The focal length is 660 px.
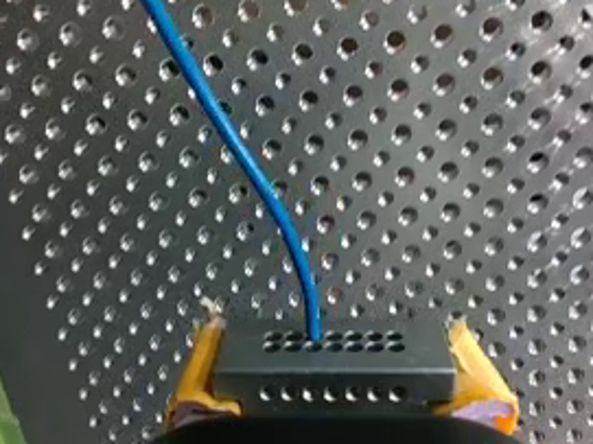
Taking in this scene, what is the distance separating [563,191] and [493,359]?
0.098 m

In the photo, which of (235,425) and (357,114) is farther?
(357,114)

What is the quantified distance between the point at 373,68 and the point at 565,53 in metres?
0.081

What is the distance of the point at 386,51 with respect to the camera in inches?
11.29

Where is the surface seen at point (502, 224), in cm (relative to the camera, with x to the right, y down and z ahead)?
(9.9, 0.1, 31.3)

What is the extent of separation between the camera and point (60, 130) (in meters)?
0.318

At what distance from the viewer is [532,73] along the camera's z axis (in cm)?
28.8

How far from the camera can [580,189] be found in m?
0.303

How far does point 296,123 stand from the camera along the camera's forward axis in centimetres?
30.7

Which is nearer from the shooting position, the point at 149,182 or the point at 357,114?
the point at 357,114

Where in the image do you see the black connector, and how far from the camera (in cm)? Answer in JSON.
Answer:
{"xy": [335, 370], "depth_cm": 10.7}

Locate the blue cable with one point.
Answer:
(259,178)

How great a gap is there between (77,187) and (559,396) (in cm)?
27.4

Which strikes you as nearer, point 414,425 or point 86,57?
point 414,425

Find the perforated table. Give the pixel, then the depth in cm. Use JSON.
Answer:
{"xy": [563, 191], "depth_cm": 30.4}

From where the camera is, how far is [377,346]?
114 mm

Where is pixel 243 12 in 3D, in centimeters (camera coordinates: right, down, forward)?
(-2.2, -8.9, 28.7)

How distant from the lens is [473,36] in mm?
281

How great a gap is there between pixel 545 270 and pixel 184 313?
18.7 centimetres

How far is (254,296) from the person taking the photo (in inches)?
13.56
